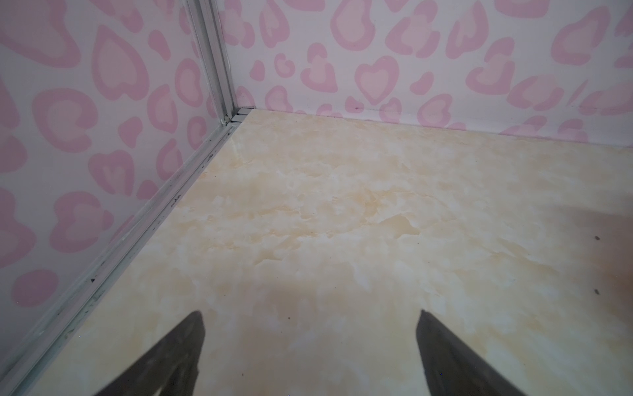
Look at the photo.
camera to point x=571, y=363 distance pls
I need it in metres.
Its depth is about 0.164 m.

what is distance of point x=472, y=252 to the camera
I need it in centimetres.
Its depth is about 22.5 cm.

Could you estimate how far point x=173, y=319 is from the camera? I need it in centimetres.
The camera is 18.5 cm from point x=173, y=319.

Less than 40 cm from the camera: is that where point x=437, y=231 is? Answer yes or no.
Yes

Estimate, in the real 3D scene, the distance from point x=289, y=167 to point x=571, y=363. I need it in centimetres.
roughly 31.0 cm

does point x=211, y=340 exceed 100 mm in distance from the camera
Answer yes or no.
Yes

